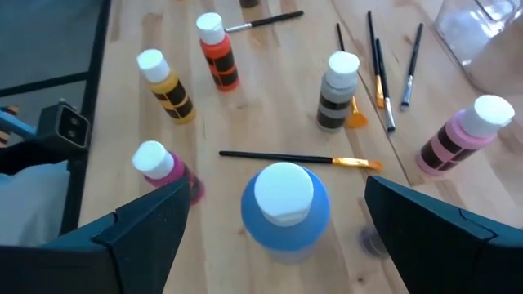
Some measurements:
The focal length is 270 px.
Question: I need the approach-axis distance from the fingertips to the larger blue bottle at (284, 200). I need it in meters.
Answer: 0.006 m

